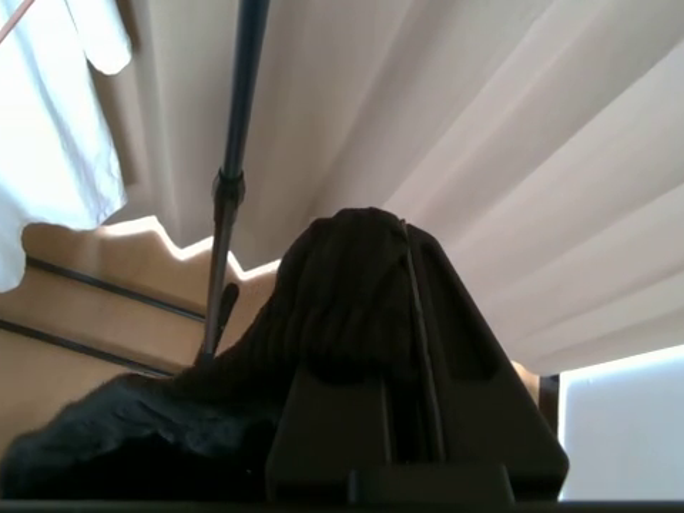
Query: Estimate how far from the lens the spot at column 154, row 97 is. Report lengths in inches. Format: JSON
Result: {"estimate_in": 29.9}
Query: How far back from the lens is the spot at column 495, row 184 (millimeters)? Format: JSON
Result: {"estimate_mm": 786}
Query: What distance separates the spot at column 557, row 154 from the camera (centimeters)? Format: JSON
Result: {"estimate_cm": 68.0}
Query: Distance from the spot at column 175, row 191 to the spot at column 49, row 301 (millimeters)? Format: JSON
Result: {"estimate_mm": 467}
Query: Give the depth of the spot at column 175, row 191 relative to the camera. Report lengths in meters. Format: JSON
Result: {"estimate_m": 1.017}
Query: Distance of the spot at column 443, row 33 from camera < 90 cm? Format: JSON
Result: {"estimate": true}
